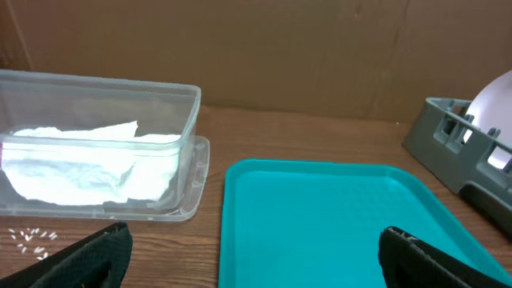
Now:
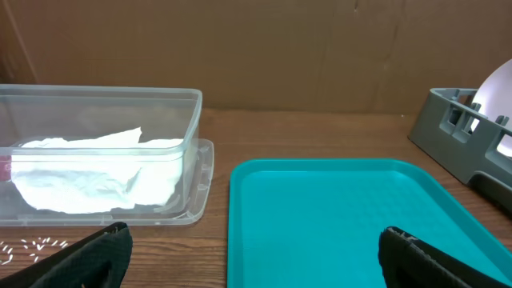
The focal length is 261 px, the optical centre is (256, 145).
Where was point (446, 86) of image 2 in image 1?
[442, 96]
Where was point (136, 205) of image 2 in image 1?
[129, 199]
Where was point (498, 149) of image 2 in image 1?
[488, 160]
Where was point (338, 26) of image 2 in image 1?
[339, 31]
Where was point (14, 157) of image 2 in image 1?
[4, 144]
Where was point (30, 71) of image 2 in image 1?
[25, 60]
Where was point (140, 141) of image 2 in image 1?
[136, 135]
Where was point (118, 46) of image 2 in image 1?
[117, 37]
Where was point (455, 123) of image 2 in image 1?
[449, 133]
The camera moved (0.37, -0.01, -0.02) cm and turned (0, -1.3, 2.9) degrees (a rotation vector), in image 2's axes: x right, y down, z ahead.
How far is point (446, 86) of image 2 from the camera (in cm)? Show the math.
Match in image 1: (442, 96)
Lens distortion: small
Without the rotation = (442, 96) rotated by (0, 1.3, -2.9) degrees = (448, 86)
Shift in x = 448 - 446 = 2 px, too small to triangulate
Depth by eye ~ 60.8 cm
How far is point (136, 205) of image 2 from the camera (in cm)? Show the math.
Match in image 1: (129, 199)
Lens distortion: small
Without the rotation = (129, 199) rotated by (0, 1.3, -2.9) degrees = (139, 205)
Shift in x = 139 - 136 = 3 px, too small to triangulate
Depth by eye ~ 31.4 cm
